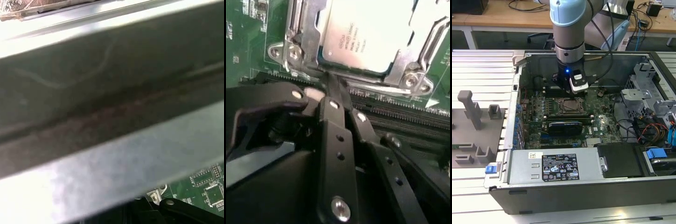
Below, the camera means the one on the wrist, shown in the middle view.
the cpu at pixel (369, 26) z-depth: 13.0 centimeters
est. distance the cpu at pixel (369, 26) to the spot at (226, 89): 8.0 centimeters
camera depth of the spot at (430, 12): 12.6 centimeters
